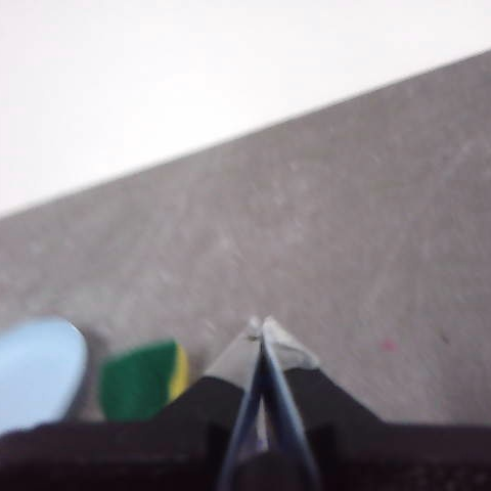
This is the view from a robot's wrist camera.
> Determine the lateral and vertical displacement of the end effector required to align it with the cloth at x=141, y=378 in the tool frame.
left: 8.7 cm, then down: 14.0 cm
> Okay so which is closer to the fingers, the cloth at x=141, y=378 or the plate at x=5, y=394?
the cloth
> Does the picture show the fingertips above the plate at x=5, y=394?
yes
